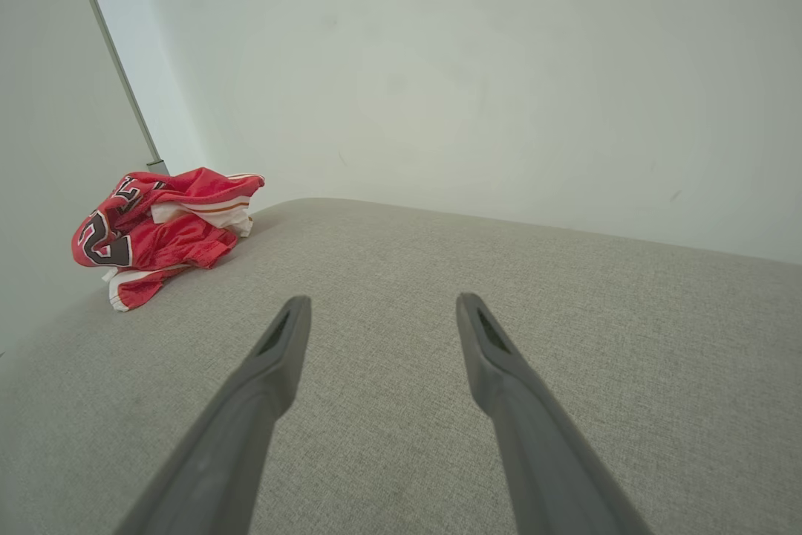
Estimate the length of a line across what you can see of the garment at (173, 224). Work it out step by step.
Physical span ≈ 14.8 cm
Edge pixels: (130, 172), (209, 268)
Span in pixels = √((209 - 130)² + (268 - 172)²) = 124 px
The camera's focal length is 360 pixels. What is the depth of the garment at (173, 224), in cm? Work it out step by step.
Depth = focal length · physical span / span in pixels = 360 · 14.8 / 124 = 43.0 cm
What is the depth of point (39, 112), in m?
0.762
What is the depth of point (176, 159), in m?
1.051
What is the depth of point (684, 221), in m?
0.472
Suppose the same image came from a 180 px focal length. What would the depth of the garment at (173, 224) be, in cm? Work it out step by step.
Depth = focal length · physical span / span in pixels = 180 · 14.8 / 124 = 21.5 cm
